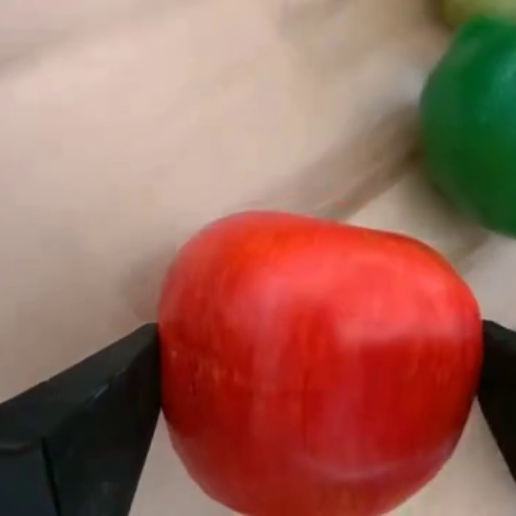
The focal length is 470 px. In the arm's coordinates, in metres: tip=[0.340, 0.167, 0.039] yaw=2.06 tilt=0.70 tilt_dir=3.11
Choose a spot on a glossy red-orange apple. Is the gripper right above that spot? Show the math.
Glossy red-orange apple: at (320, 364)
Where the gripper would land: (314, 339)
Gap right in the image: about -0.014 m
Gap up in the image: about -0.006 m
Image right, in the arm's axes = (cos(yaw), sin(yaw)) = (cos(2.06), sin(2.06)) = (-0.470, 0.883)
Image up, in the arm's axes = (-sin(yaw), cos(yaw)) = (-0.883, -0.470)
Move = gap right * image right + gap up * image up = -0.014 * (-0.470, 0.883) + (-0.006) * (-0.883, -0.470) = (0.012, -0.010) m
New position = tip + move = (0.340, 0.167) + (0.012, -0.010) = (0.352, 0.157) m
Distance to move = sqrt(0.012^2 + (-0.010)^2) = 0.016 m
Lined up (within 0.02 m)? 0.016 < 0.02, so yes
